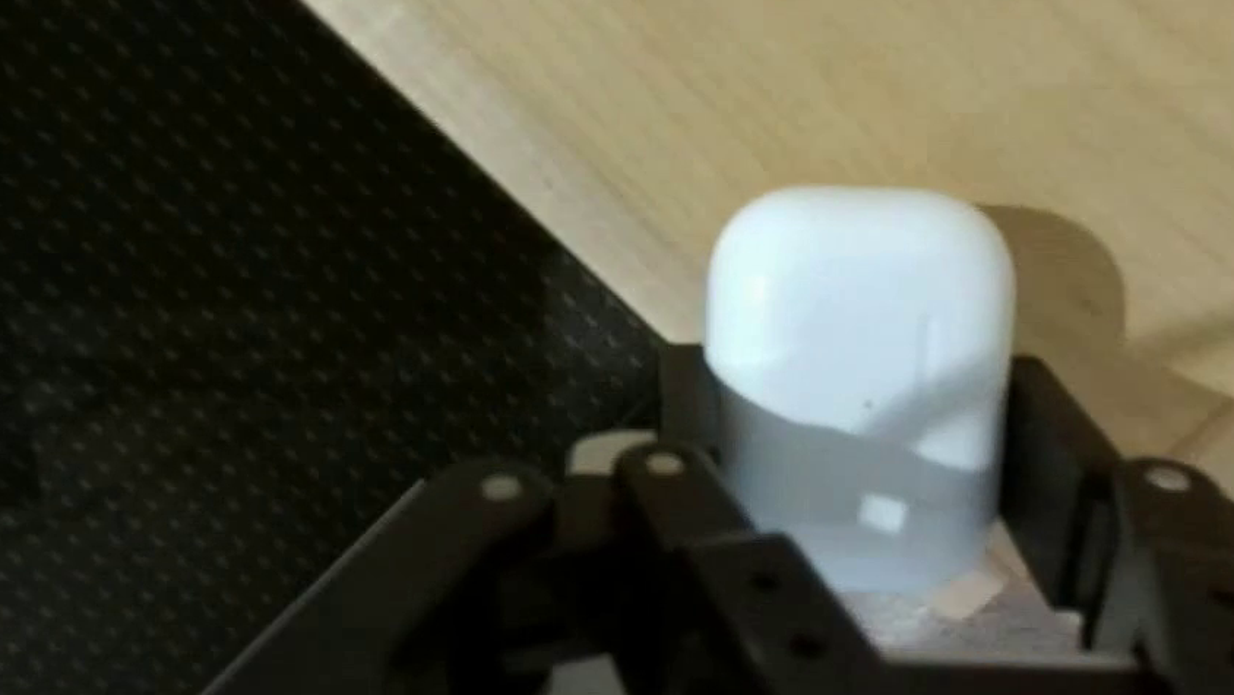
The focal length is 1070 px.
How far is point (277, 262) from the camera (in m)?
0.958
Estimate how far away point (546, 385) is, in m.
1.001
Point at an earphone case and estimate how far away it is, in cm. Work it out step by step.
Location: (858, 305)
Edge pixels: (713, 379), (1005, 398)
Size in pixels = √((1005 − 713)² + (398 − 379)²) = 293 px
Real size ≈ 4.1 cm
Distance = focal length × real size ÷ size in pixels = 1070 × 4.1 ÷ 293 = 15.0 cm
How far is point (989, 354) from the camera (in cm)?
15.1
